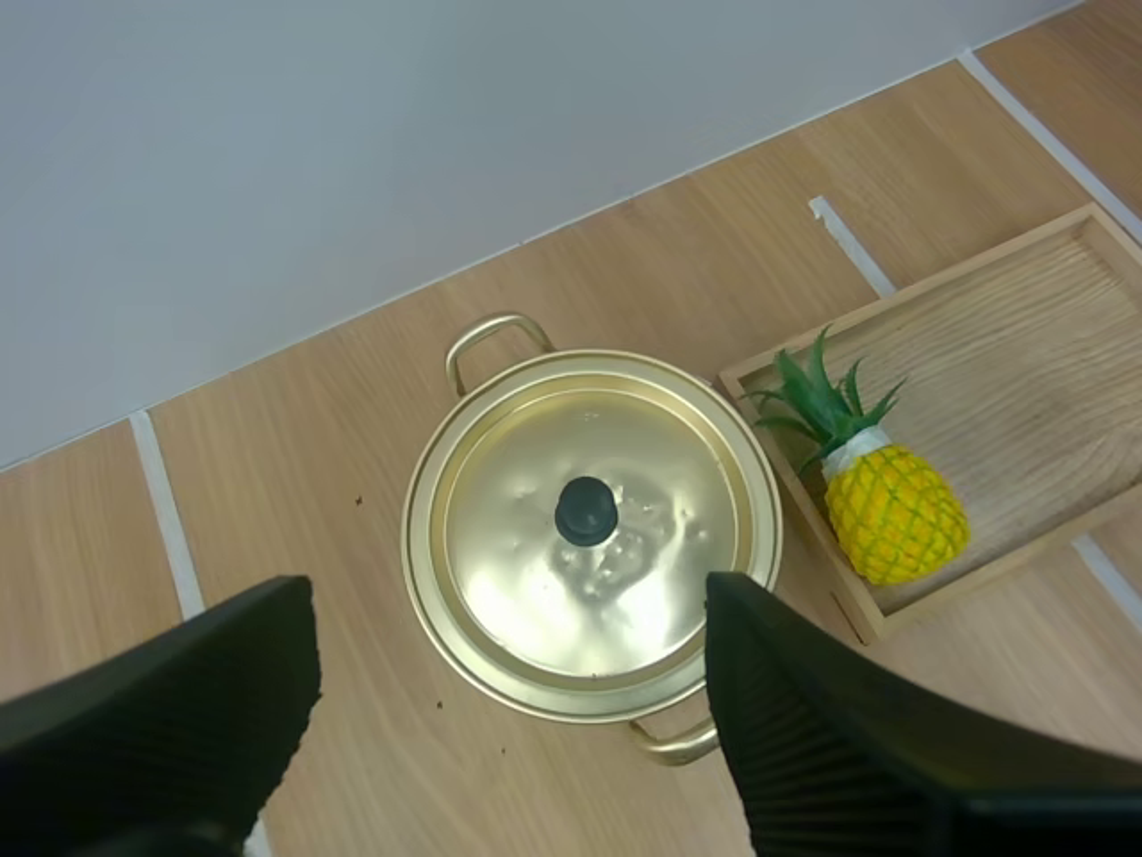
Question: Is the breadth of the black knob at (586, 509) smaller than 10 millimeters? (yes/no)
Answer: No

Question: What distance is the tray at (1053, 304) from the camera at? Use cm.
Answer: 41.1 centimeters

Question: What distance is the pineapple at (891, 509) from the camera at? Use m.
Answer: 0.316 meters

